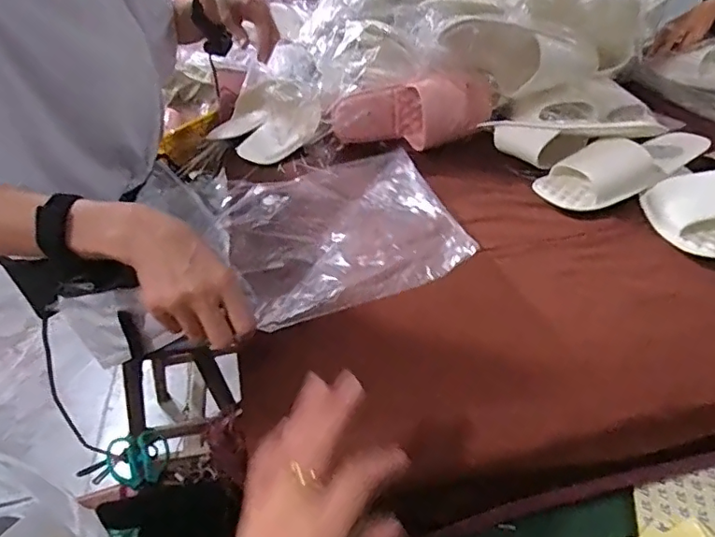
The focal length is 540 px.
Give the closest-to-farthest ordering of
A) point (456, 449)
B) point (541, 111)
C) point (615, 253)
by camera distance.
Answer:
point (456, 449), point (615, 253), point (541, 111)

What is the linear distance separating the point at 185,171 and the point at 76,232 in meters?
0.438

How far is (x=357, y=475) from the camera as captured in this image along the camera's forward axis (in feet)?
0.992

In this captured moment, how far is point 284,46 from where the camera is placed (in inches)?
45.90

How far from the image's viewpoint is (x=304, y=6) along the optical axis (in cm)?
139.2

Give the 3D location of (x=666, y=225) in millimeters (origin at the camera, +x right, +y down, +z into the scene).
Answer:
(333, -46, 581)

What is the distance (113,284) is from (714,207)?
0.599 metres

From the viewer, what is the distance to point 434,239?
0.526 metres

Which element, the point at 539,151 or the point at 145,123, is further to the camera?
the point at 145,123

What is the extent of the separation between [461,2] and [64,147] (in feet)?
1.800

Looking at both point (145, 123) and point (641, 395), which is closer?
point (641, 395)

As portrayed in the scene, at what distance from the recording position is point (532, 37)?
690 millimetres

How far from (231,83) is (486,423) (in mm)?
1024

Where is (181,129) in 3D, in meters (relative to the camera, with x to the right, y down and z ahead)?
(-0.624, -0.492, 1.929)

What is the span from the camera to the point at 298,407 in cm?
33.4

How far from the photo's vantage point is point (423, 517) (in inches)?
16.34

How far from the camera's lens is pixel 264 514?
30.3 centimetres

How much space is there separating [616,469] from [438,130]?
524 mm

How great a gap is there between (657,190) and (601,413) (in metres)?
0.315

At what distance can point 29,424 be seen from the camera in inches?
56.16

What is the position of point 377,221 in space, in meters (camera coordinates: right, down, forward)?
(0.022, -0.053, 0.604)

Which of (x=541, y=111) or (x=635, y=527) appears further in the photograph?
(x=541, y=111)

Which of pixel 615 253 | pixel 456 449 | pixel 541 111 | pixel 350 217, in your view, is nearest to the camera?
pixel 456 449
